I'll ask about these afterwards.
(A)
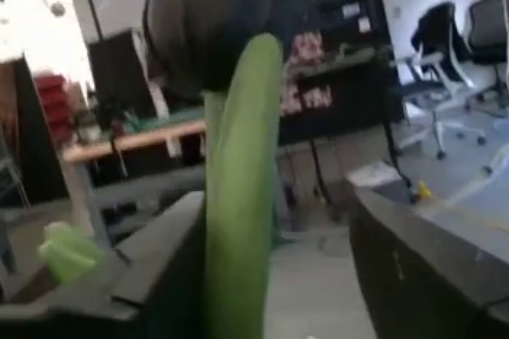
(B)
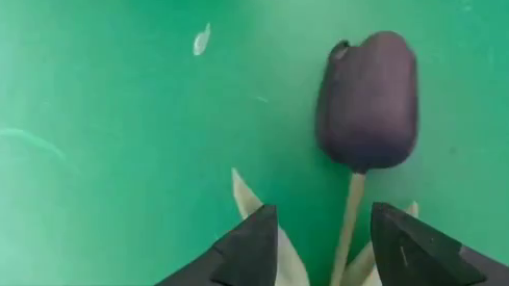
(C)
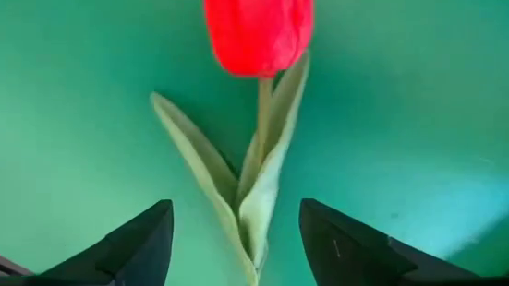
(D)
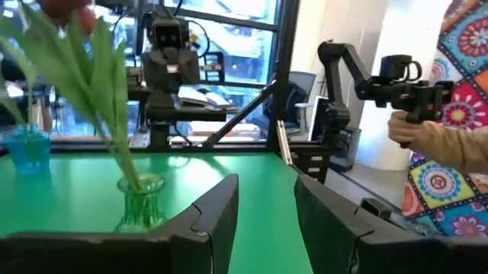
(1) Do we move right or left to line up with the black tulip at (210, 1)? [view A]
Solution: Left, I think.
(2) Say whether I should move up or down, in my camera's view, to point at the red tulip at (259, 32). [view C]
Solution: The gripper should go up.
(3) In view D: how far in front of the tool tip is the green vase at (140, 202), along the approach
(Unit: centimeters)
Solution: 13 cm in the pointing direction.
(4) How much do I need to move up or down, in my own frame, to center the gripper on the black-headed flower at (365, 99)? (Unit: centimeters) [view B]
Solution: You need 4 cm up.
